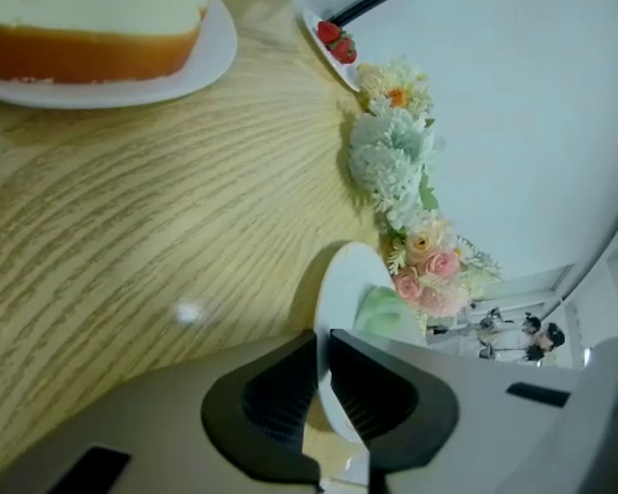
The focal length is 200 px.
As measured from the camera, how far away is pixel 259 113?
111 mm

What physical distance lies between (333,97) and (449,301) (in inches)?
11.13

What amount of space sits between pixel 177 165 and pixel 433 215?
0.240 meters

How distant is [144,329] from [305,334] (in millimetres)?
74

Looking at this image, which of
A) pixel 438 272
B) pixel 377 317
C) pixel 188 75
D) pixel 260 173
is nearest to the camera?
pixel 188 75

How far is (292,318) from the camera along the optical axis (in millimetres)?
108

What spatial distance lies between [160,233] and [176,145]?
39 mm

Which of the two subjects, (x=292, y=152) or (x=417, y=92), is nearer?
(x=292, y=152)

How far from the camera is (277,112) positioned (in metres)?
0.125

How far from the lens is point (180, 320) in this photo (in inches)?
2.62

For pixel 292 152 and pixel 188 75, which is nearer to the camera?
pixel 188 75

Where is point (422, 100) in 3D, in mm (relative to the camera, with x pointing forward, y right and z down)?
(236, 173, -225)

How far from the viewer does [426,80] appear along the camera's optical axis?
0.222 m

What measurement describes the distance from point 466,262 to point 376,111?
0.647 ft

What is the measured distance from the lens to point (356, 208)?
0.624ft

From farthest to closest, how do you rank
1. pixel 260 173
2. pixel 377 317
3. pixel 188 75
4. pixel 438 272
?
pixel 438 272 > pixel 377 317 > pixel 260 173 > pixel 188 75

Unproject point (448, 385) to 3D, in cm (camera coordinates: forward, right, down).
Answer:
(5.1, 4.5, 4.7)

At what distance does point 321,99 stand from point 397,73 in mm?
172

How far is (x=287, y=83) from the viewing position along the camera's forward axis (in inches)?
5.45

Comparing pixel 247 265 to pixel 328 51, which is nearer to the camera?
pixel 247 265

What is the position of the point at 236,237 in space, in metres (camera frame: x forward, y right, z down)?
(0.091, -0.034, -0.004)

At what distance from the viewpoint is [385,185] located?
0.163 m

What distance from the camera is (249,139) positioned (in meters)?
0.104
